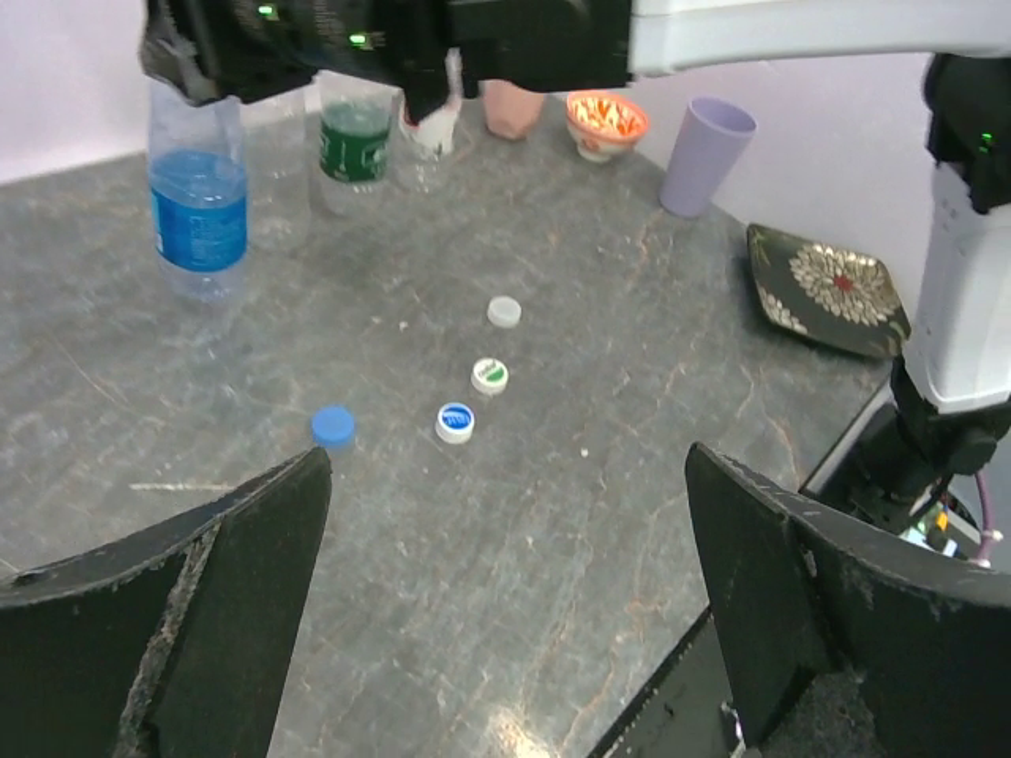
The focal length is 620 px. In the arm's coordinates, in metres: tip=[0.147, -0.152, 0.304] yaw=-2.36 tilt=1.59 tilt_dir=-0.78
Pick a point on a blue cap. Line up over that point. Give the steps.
Blue cap: pixel (332, 422)
Where the gripper would land: (409, 728)
Gap right in the image ≈ -0.084 m
Gap up in the image ≈ 0.207 m
Image right, in the arm's axes = (cos(yaw), sin(yaw)) = (cos(-2.36), sin(-2.36)) = (-0.710, -0.704)
Image up, in the arm's axes = (-sin(yaw), cos(yaw)) = (0.704, -0.710)
Move = gap right × image right + gap up × image up = -0.084 × (-0.710, -0.704) + 0.207 × (0.704, -0.710) = (0.205, -0.088) m
Target = tip + move = (0.147, -0.152) + (0.205, -0.088) = (0.352, -0.240) m
Distance to move = √(0.205² + (-0.088)²) = 0.223 m
Lined up before the move (within 0.02 m)? 0.223 ≥ 0.02, so no
